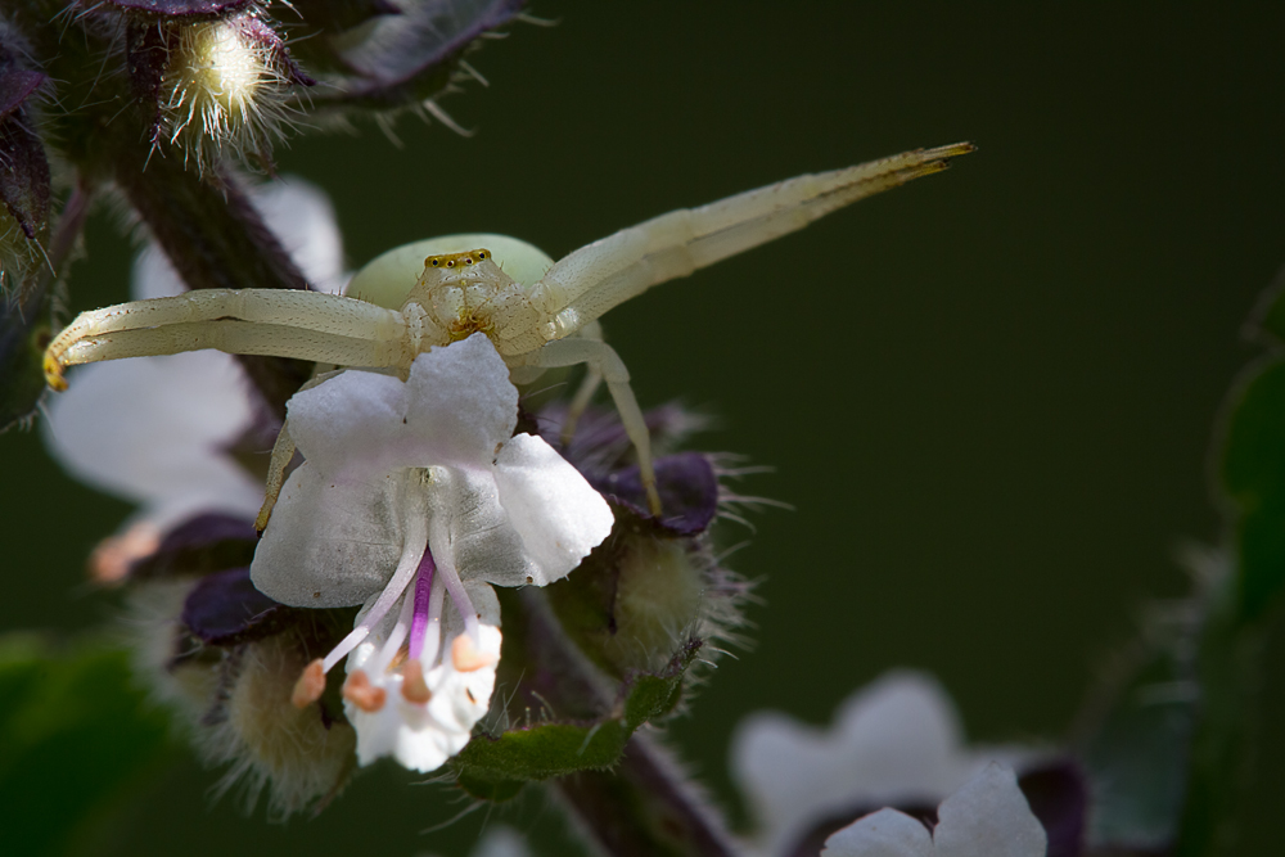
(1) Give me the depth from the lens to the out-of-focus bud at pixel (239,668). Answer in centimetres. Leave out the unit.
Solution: 4.7
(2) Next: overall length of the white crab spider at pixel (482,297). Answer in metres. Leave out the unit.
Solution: 0.021
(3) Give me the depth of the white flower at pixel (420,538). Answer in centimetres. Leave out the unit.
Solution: 4.2
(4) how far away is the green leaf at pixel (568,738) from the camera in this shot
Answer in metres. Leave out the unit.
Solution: 0.042
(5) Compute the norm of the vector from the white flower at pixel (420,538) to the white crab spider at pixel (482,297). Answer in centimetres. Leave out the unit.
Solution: 0.6
